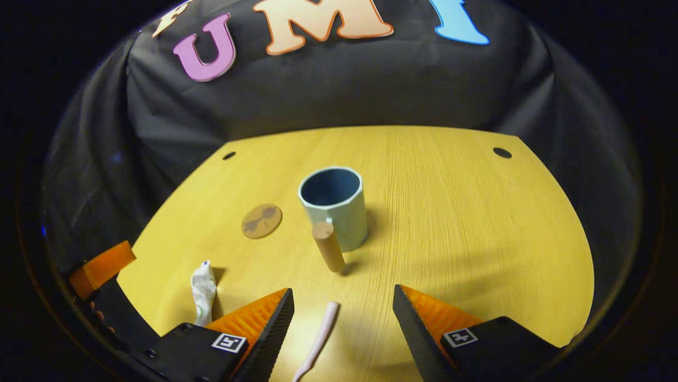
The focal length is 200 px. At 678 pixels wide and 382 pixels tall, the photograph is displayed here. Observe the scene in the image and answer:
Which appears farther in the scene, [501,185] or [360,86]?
[360,86]

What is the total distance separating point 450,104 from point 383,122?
22.3cm

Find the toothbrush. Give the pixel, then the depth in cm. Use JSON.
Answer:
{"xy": [314, 348], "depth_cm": 14.6}

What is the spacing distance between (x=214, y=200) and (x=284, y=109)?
1.275 ft

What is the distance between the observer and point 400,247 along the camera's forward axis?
245 mm

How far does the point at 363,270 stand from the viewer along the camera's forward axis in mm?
229

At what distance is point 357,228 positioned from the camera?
236 mm

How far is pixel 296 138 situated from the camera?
24.25 inches

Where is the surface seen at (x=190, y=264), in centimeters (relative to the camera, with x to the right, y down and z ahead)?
(-28.2, 14.8, 27.4)

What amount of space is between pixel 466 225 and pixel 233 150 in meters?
0.753

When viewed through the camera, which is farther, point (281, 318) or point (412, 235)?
point (412, 235)

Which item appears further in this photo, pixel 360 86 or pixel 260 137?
pixel 260 137

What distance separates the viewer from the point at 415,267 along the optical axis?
0.706 feet

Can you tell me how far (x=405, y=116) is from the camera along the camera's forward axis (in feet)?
1.783

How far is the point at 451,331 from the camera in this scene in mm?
66

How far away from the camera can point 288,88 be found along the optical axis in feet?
1.744

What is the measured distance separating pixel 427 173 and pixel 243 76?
0.630 metres

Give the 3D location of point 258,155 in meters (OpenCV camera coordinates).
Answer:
(-0.250, -0.129, 0.576)
